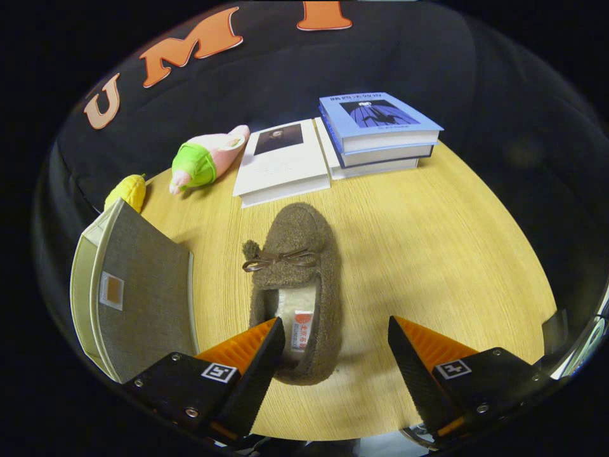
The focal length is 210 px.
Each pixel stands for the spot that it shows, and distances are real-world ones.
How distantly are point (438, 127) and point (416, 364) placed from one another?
34.3 centimetres

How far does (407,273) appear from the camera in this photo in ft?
0.732

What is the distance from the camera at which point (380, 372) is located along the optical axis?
158 millimetres

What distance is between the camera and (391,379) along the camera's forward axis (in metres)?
0.150

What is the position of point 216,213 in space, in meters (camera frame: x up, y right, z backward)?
(0.032, -0.165, -0.362)

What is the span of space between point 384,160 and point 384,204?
87 millimetres

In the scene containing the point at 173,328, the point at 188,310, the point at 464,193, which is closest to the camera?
the point at 173,328

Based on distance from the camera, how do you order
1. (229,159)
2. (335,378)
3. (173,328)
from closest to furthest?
(335,378) → (173,328) → (229,159)

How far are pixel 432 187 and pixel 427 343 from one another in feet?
0.989

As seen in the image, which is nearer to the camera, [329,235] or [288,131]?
[329,235]

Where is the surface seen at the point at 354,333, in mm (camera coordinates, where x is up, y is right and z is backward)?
(-131, 51, -194)

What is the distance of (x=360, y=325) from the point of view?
0.198 meters

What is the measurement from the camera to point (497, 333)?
13.7 centimetres

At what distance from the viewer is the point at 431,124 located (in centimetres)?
24.4

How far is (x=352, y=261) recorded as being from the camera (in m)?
0.246

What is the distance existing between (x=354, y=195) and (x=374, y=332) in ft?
0.739

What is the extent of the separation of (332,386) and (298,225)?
210 mm

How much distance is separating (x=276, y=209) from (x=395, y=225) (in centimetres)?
18.4

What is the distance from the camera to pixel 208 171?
1.222 ft

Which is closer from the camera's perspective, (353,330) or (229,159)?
(353,330)

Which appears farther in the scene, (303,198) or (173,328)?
(303,198)

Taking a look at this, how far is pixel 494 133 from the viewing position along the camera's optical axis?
416 millimetres

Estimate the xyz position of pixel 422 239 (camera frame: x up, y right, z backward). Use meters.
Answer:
(-0.016, 0.157, -0.245)
